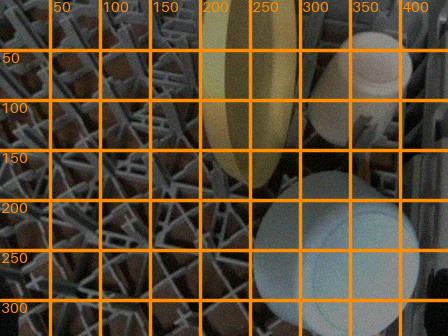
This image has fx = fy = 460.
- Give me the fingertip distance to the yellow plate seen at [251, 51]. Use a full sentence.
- The straight-line distance between the gripper tips and the yellow plate seen at [251, 51] is 30 cm.
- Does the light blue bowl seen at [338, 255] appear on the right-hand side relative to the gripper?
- yes
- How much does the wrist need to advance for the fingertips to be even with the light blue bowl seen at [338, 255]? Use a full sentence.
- The forward offset of the light blue bowl seen at [338, 255] from the gripper's fingertips along the gripper's pointing direction is 15 cm.
